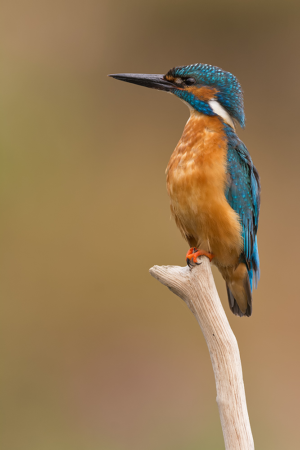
For a two-finger grasp, how wide is the kingfisher at (x=212, y=177)? -> Maybe 4.6cm.
i need the depth for the kingfisher at (x=212, y=177) -> That's 33.0cm.
